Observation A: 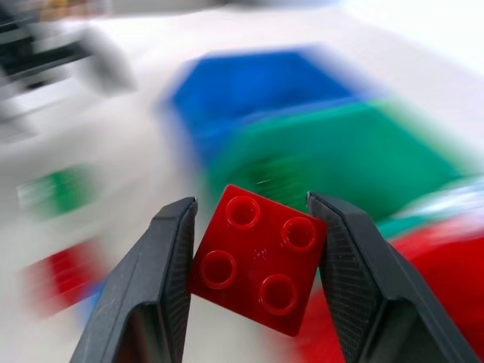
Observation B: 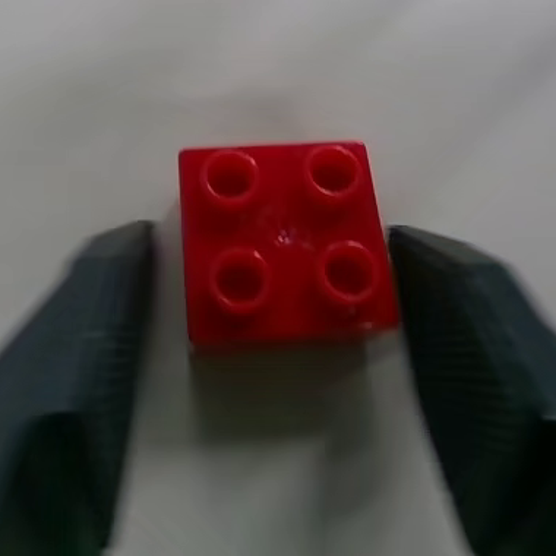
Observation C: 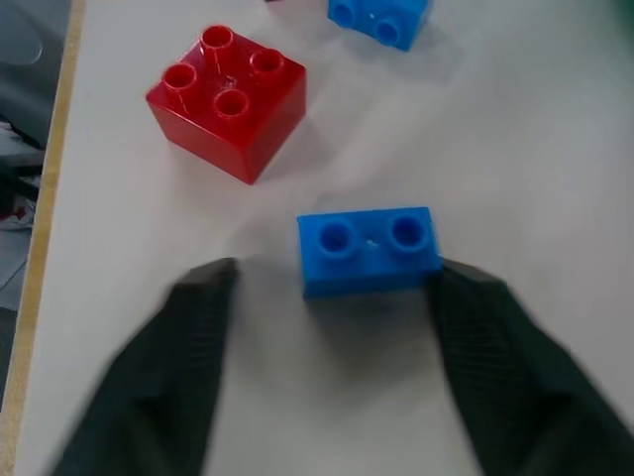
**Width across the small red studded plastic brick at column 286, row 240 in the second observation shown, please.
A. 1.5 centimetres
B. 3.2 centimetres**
B.

